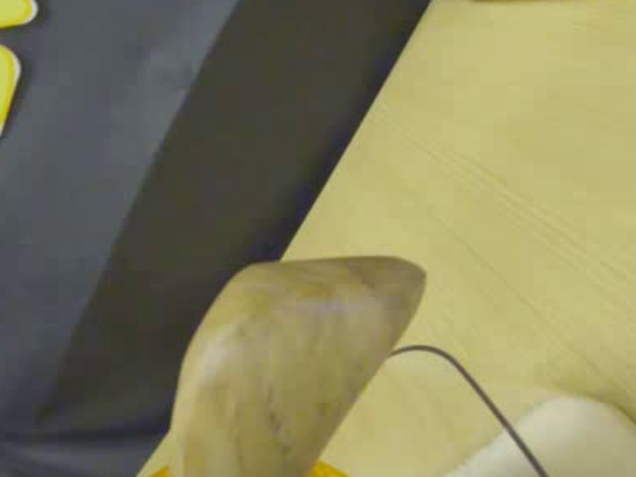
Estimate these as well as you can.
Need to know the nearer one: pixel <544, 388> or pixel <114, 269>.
pixel <544, 388>

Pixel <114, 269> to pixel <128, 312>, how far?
approx. 8.0 cm

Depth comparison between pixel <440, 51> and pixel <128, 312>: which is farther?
pixel <128, 312>

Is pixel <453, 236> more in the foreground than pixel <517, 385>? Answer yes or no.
no

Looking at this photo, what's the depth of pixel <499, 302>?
approx. 32.7 cm

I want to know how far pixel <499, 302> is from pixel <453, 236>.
approx. 8.3 cm

